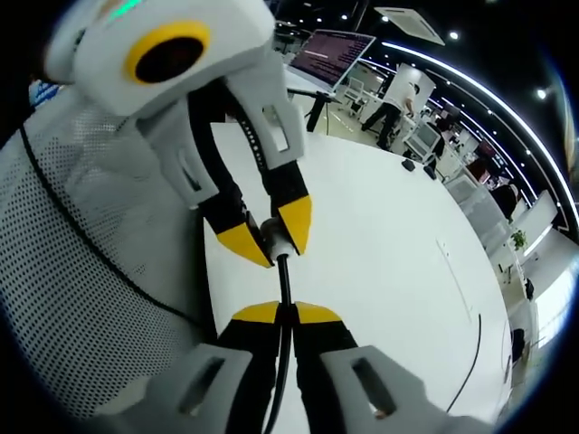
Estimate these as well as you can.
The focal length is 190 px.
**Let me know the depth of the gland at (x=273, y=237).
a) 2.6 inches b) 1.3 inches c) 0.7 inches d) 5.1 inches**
d

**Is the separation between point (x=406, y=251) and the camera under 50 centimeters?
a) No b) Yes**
b

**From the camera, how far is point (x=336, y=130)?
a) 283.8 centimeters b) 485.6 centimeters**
a

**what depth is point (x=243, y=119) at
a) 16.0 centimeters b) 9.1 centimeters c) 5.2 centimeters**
b

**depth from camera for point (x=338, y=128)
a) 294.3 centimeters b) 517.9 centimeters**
a

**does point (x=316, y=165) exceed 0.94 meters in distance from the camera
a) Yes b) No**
b

